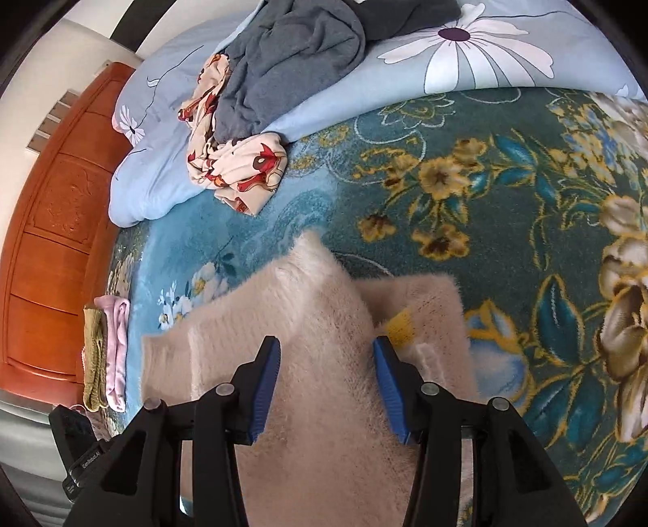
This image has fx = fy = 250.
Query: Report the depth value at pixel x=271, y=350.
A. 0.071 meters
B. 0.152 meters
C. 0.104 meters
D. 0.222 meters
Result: C. 0.104 meters
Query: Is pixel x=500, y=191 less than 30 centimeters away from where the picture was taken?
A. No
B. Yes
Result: B. Yes
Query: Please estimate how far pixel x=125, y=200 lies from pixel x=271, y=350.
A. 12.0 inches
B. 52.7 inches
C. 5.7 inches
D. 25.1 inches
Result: D. 25.1 inches
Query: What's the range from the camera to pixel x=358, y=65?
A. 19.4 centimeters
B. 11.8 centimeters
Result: A. 19.4 centimeters
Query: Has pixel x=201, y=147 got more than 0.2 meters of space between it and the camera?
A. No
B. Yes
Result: B. Yes
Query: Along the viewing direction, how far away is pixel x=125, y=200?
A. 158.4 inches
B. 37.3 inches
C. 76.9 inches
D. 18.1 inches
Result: D. 18.1 inches
